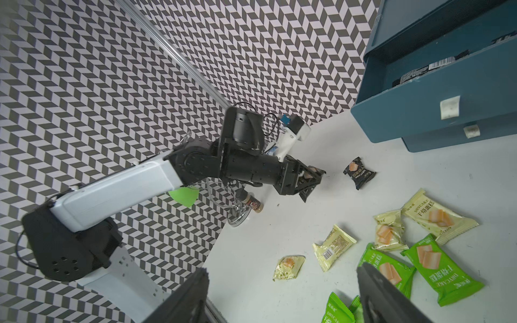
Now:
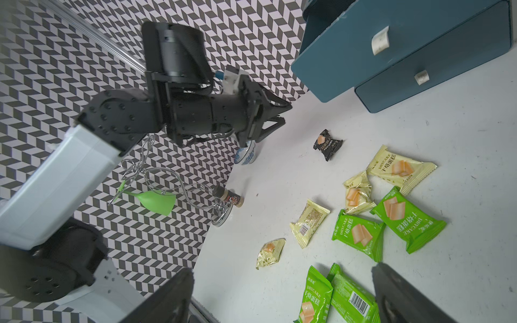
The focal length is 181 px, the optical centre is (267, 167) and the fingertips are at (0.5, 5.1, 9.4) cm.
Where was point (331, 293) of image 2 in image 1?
out of view
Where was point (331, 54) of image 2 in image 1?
[394, 107]
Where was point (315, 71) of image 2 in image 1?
[372, 117]
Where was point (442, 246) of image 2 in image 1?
[477, 307]
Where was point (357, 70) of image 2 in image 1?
[414, 125]
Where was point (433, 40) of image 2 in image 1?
[501, 114]
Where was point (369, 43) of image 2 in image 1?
[437, 107]
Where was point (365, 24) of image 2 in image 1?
[436, 90]
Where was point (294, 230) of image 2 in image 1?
[317, 251]
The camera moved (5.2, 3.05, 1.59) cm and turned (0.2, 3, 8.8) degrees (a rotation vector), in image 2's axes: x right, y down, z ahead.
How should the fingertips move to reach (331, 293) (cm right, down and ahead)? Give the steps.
In image 1: out of view, so can't triangulate
Estimated depth ≈ 25.2 cm
Right of the camera ≈ 8.9 cm
Down from the camera ≈ 16.4 cm
From the fingertips = (right, down, depth) - fingertips = (8.9, 16.4, 25.2) - (0.5, 5.1, 9.4) = (8.4, 11.3, 15.8) cm
Would closing now pinch that exact spot? no
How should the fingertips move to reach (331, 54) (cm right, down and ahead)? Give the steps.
In image 1: (394, 107)
Lens distortion: small
With the camera's turn undone = (394, 107) rotated by (-0.2, -3, -8.8) degrees = (370, 92)
Shift in x = 370 - 331 = 39 px
Pixels from centre = 370 - 267 = 103 px
Depth = (focal length · move right - pixels from centre · move ahead) / shift = (181 · 5.2 - 103 · 1.59) / 39 = (941.2 - 163.77) / 39 = 777.43 / 39 = 19.9 cm
Right of the camera ≈ 7.1 cm
Down from the camera ≈ -11.6 cm
From the fingertips = (right, down, depth) - fingertips = (7.1, -11.6, 19.9) - (0.5, 5.1, 9.4) = (6.6, -16.7, 10.5) cm
Would closing now pinch that exact spot? no
